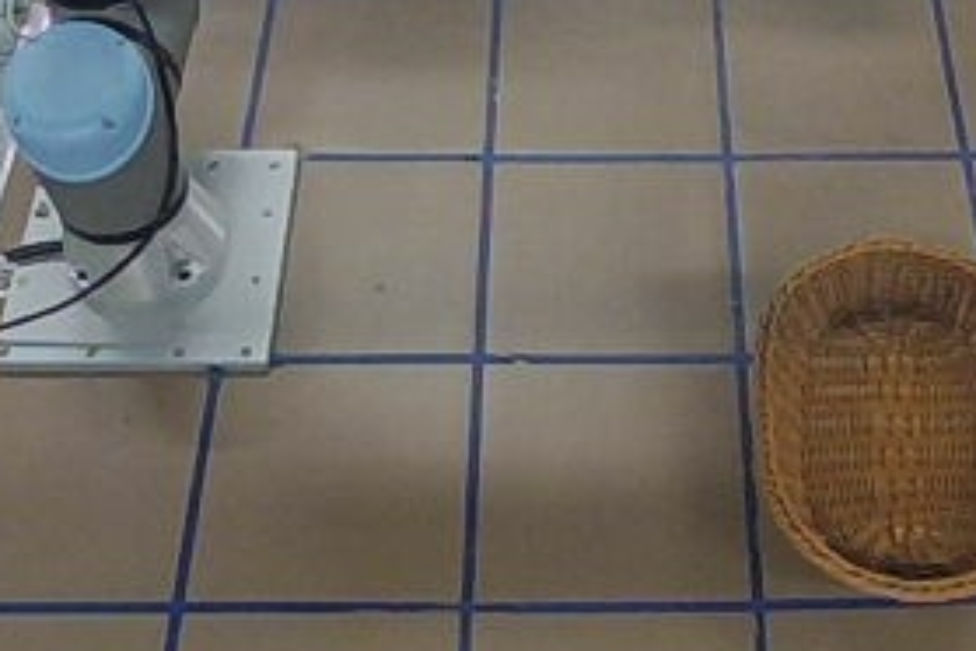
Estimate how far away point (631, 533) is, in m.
1.09
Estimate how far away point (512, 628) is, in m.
1.05
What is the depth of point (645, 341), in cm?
119.0
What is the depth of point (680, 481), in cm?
111.7
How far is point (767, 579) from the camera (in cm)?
107.3
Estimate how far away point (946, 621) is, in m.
1.05
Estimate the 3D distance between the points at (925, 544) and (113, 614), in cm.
67.1
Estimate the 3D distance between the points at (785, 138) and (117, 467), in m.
0.71
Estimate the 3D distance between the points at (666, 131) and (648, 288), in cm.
19.5
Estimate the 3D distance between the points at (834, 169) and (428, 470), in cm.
51.1
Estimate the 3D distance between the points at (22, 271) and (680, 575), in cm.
68.4
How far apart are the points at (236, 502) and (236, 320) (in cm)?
17.9
